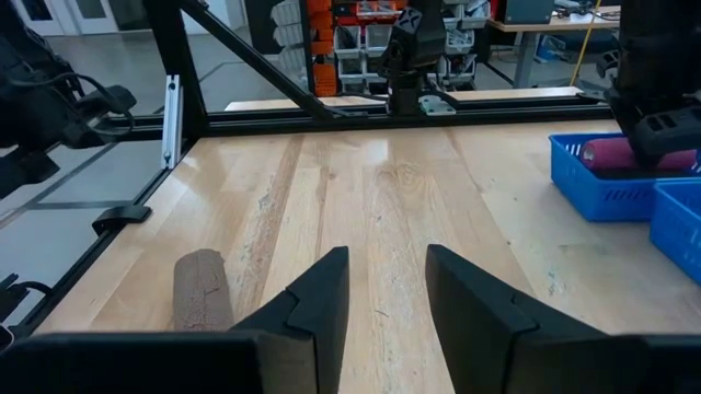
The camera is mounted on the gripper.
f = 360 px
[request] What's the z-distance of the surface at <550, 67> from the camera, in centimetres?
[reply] 348 centimetres
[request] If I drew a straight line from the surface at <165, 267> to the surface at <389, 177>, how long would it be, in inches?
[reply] 11 inches
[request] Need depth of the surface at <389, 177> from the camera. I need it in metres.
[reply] 0.47 metres
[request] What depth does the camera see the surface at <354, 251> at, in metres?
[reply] 0.35 metres
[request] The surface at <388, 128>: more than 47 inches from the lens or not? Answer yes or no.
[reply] no
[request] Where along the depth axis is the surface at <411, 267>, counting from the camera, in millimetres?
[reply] 332 millimetres
